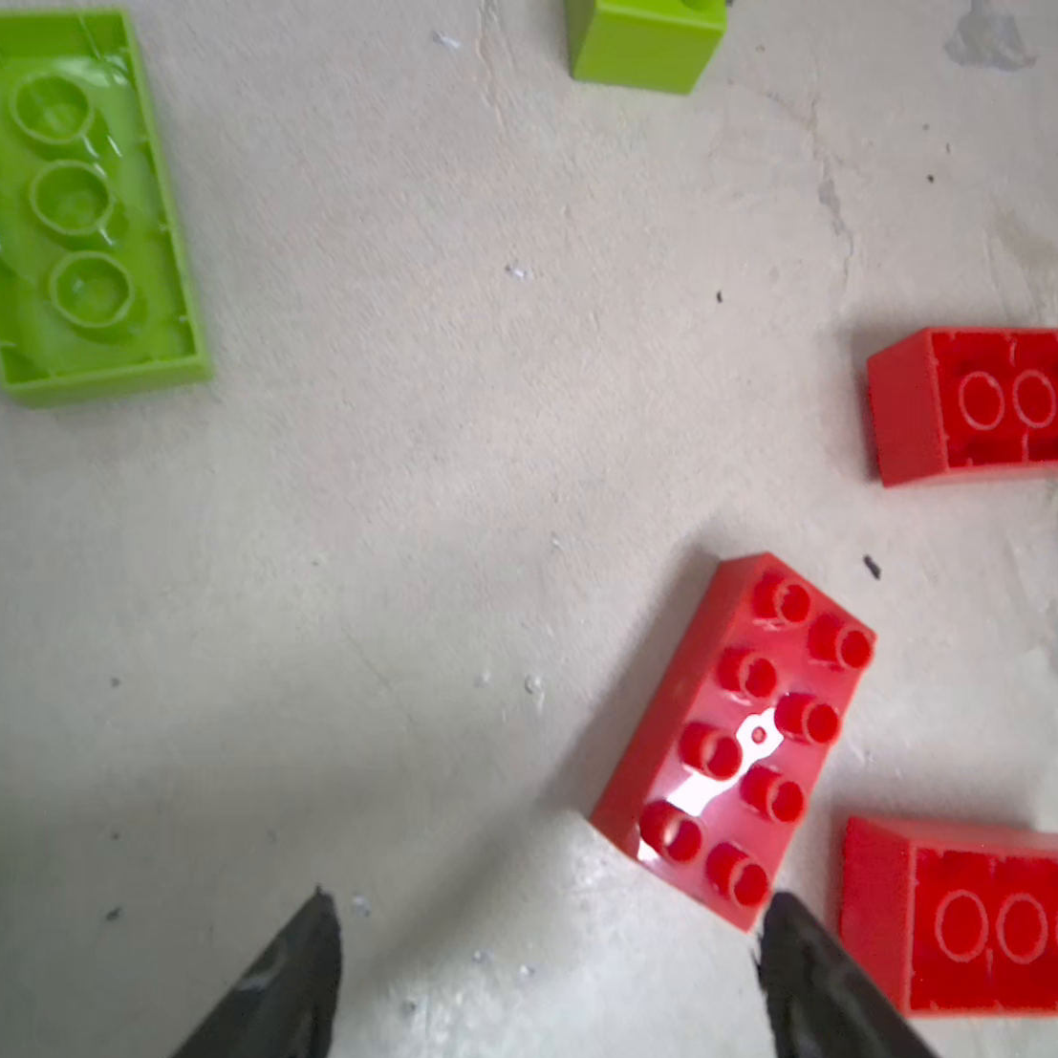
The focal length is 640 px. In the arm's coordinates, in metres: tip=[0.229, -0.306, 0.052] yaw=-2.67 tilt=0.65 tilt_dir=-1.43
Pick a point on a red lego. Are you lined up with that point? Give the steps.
Red lego: at (703, 802)
Going straight down, the gripper lands at: (497, 845)
Gap right in the picture ≈ 0.038 m
Gap up in the picture ≈ 0.009 m
Picture right, in the arm's axes = (cos(yaw), sin(yaw)) = (cos(-2.67), sin(-2.67)) = (-0.891, -0.454)
Picture up, in the arm's axes = (-sin(yaw), cos(yaw)) = (0.454, -0.891)
Move = gap right * picture right + gap up * picture up = 0.038 * (-0.891, -0.454) + 0.009 * (0.454, -0.891) = (-0.030, -0.025) m
Target = tip + move = (0.229, -0.306) + (-0.030, -0.025) = (0.199, -0.331) m
Length of the move = sqrt((-0.030)^2 + (-0.025)^2) = 0.039 m
Lined up (within 0.02 m)? 0.039 >= 0.02, so no
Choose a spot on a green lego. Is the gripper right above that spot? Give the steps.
Green lego: at (41, 77)
Going straight down, the gripper lands at: (497, 845)
Gap right in the picture ≈ -0.086 m
Gap up in the picture ≈ 0.131 m
Picture right, in the arm's axes = (cos(yaw), sin(yaw)) = (cos(-2.67), sin(-2.67)) = (-0.891, -0.454)
Picture up, in the arm's axes = (-sin(yaw), cos(yaw)) = (0.454, -0.891)
Move = gap right * picture right + gap up * picture up = -0.086 * (-0.891, -0.454) + 0.131 * (0.454, -0.891) = (0.136, -0.078) m
Target = tip + move = (0.229, -0.306) + (0.136, -0.078) = (0.365, -0.384) m
Length of the move = sqrt(0.136^2 + (-0.078)^2) = 0.157 m
Lined up (within 0.02 m)? 0.157 >= 0.02, so no
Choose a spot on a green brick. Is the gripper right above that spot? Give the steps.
Green brick: at (639, 41)
Going straight down, the gripper lands at: (497, 845)
Gap right in the picture ≈ 0.029 m
Gap up in the picture ≈ 0.165 m
Picture right, in the arm's axes = (cos(yaw), sin(yaw)) = (cos(-2.67), sin(-2.67)) = (-0.891, -0.454)
Picture up, in the arm's axes = (-sin(yaw), cos(yaw)) = (0.454, -0.891)
Move = gap right * picture right + gap up * picture up = 0.029 * (-0.891, -0.454) + 0.165 * (0.454, -0.891) = (0.049, -0.160) m
Target = tip + move = (0.229, -0.306) + (0.049, -0.160) = (0.278, -0.466) m
Length of the move = sqrt(0.049^2 + (-0.160)^2) = 0.167 m
Lined up (within 0.02 m)? 0.167 >= 0.02, so no
